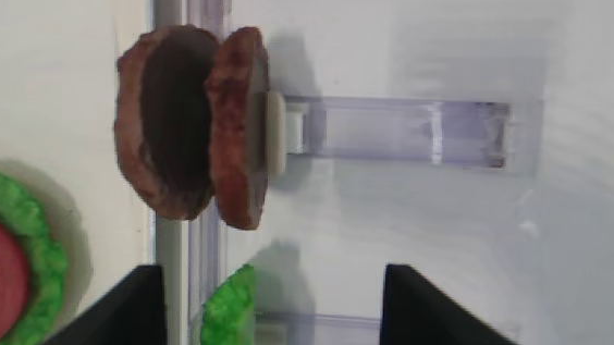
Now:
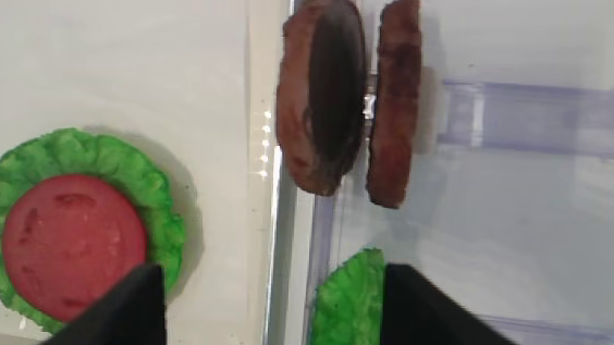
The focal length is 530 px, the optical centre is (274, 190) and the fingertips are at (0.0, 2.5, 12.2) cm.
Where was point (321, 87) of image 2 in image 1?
[160, 120]
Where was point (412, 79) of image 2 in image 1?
[236, 113]
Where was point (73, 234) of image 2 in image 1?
out of view
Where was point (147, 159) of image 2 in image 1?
[21, 188]
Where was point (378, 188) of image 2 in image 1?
[225, 214]
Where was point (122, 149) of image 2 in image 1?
out of view
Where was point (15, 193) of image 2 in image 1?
out of view
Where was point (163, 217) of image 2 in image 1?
[43, 244]
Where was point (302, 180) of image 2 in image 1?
[154, 208]
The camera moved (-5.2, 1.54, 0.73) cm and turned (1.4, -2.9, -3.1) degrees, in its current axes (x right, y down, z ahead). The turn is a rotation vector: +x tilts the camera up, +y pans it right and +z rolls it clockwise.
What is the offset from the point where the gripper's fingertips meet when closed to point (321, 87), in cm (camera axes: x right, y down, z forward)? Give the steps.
In image 1: (160, 120)
Lens distortion: small
Corrected for the turn = (160, 120) rotated by (-1.4, 2.9, 3.1) degrees = (192, 128)
Disparity in x = 192 - 321 = -129 px
Pixels from centre = 192 - 274 = -82 px
Depth = (focal length × move right - pixels from centre × move ahead) / disparity = (530 × (-5.2) - (-82) × 0.73) / (-129) = (-2756 - (-59.86)) / (-129) = -2696.14 / (-129) = 20.9 cm
Right of the camera = (x - centre x) × depth / focal length = (321 - 274) × 20.9 / 530 = 1.9 cm
Down from the camera = (y - centre y) × depth / focal length = (87 - 190) × 20.9 / 530 = -4.1 cm
Offset = (right, down, depth) - fingertips = (1.9, -4.1, 20.9) - (0.0, 2.5, 12.2) = (1.9, -6.6, 8.7) cm
Is that point where the fingertips would close? no
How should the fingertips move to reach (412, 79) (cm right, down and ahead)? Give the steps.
In image 1: (236, 113)
Lens distortion: small
Corrected for the turn = (236, 113) rotated by (-1.4, 2.9, 3.1) degrees = (267, 125)
Disparity in x = 267 - 412 = -145 px
Pixels from centre = 267 - 274 = -7 px
Depth = (focal length × move right - pixels from centre × move ahead) / disparity = (530 × (-5.2) - (-7) × 0.73) / (-145) = (-2756 - (-5.11)) / (-145) = -2750.89 / (-145) = 19.0 cm
Right of the camera = (x - centre x) × depth / focal length = (412 - 274) × 19.0 / 530 = 4.9 cm
Down from the camera = (y - centre y) × depth / focal length = (79 - 190) × 19.0 / 530 = -4.0 cm
Offset = (right, down, depth) - fingertips = (4.9, -4.0, 19.0) - (0.0, 2.5, 12.2) = (4.9, -6.5, 6.8) cm
Is that point where the fingertips would close? no
